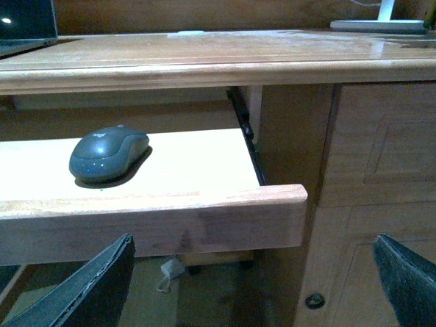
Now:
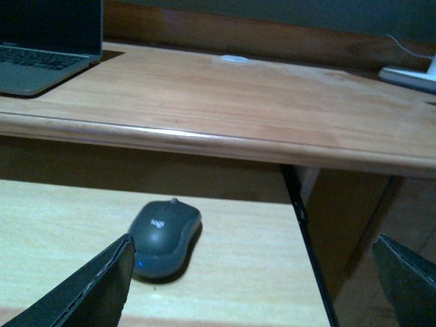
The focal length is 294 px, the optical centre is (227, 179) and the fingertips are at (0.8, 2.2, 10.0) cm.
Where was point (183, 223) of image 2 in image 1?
[125, 135]
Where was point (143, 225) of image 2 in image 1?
[86, 139]
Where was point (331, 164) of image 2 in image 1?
[266, 79]
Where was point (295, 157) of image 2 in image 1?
[231, 77]
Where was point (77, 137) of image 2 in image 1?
[25, 86]
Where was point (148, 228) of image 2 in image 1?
[90, 139]
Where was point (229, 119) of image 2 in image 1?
[170, 58]
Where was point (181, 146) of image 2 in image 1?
[124, 82]
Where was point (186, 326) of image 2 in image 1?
[121, 198]
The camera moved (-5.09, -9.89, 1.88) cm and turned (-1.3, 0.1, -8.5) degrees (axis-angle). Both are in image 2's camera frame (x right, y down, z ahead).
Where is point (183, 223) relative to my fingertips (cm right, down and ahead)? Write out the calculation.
In image 1: (125, 135)
Lens distortion: small
Without the rotation = (125, 135) rotated by (1.3, -0.1, 8.5) degrees = (132, 113)
Parallax in y = 113 - 223 = -110 px
Pixels from centre = 113 - 179 = -66 px
Depth = (focal length * move down - pixels from centre * move ahead) / parallax = (294 * (-9.89) - (-66) * 1.88) / (-110) = (-2907.66 - (-124.08)) / (-110) = -2783.58 / (-110) = 25.3 cm
Right of the camera = (x - centre x) * depth / focal length = (183 - 227) * 25.3 / 294 = -3.8 cm
Down from the camera = (y - centre y) * depth / focal length = (223 - 179) * 25.3 / 294 = 3.8 cm
From the fingertips = (right, down, depth) - fingertips = (-3.8, 3.8, 25.3) - (0.8, 2.2, 10.0) = (-4.6, 1.6, 15.3) cm
Between the fingers? no
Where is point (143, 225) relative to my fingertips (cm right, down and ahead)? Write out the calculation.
In image 1: (86, 139)
Lens distortion: small
Without the rotation = (86, 139) rotated by (1.3, -0.1, 8.5) degrees = (93, 112)
Parallax in y = 112 - 225 = -113 px
Pixels from centre = 112 - 179 = -67 px
Depth = (focal length * move down - pixels from centre * move ahead) / parallax = (294 * (-9.89) - (-67) * 1.88) / (-113) = (-2907.66 - (-125.96)) / (-113) = -2781.7 / (-113) = 24.6 cm
Right of the camera = (x - centre x) * depth / focal length = (143 - 227) * 24.6 / 294 = -7.0 cm
Down from the camera = (y - centre y) * depth / focal length = (225 - 179) * 24.6 / 294 = 3.8 cm
From the fingertips = (right, down, depth) - fingertips = (-7.0, 3.8, 24.6) - (0.8, 2.2, 10.0) = (-7.8, 1.6, 14.6) cm
Between the fingers? no
